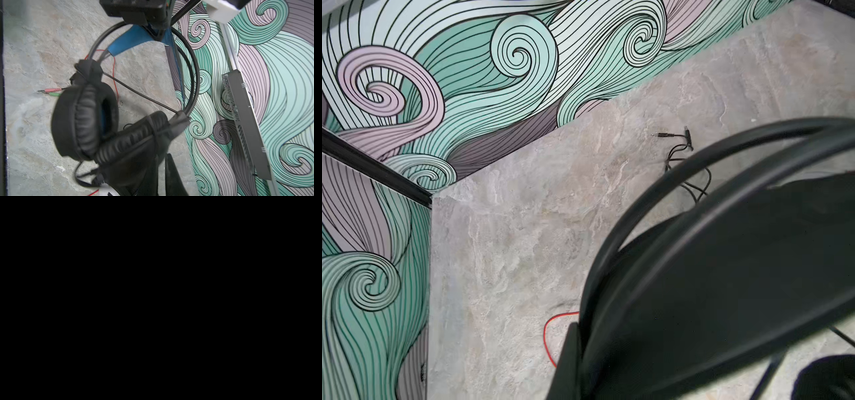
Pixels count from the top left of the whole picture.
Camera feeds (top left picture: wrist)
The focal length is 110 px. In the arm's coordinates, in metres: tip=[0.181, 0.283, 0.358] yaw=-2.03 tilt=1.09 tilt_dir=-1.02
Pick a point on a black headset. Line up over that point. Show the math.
Black headset: pixel (85, 118)
Going straight down, the gripper lands at: (134, 156)
Offset right in the picture ≈ -0.046 m
Offset up in the picture ≈ 0.036 m
Picture right, in the arm's axes = (cos(yaw), sin(yaw)) = (cos(-2.03), sin(-2.03)) = (-0.443, -0.896)
Picture up, in the arm's axes = (-sin(yaw), cos(yaw)) = (0.896, -0.443)
Move = offset right × picture right + offset up × picture up = -0.046 × (-0.443, -0.896) + 0.036 × (0.896, -0.443) = (0.053, 0.025) m
New position = tip + move = (0.181, 0.283) + (0.053, 0.025) = (0.234, 0.308) m
Distance to move = √(0.053² + 0.025²) = 0.059 m
Lined up already (within 0.02 m)? 0.059 ≥ 0.02, so no
